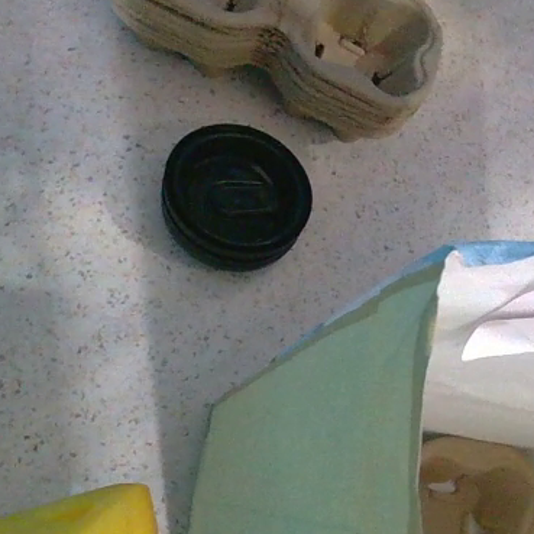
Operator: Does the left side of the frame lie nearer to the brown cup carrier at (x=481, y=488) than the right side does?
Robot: no
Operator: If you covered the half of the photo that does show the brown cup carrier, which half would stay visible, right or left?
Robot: left
